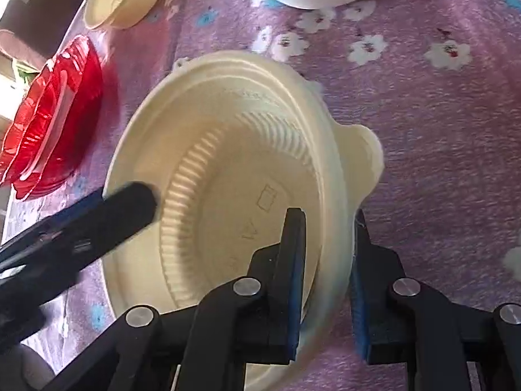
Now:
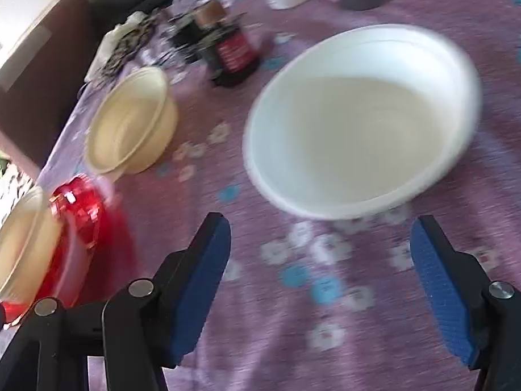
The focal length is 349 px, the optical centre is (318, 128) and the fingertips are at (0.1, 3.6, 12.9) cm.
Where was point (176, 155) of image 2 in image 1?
[167, 1]
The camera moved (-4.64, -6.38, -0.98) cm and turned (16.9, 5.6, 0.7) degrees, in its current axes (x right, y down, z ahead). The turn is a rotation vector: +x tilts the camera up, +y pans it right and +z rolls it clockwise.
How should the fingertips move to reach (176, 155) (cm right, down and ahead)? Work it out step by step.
In image 1: (167, 1)
Lens distortion: too large to triangulate
Depth by eye ≈ 34.9 cm
Right of the camera ≈ -15.0 cm
Down from the camera ≈ 2.9 cm
Offset = (right, down, depth) − fingertips = (-15.0, 2.9, 34.9) − (0.1, 3.6, 12.9) = (-15.1, -0.7, 22.0) cm
Between the fingers? no
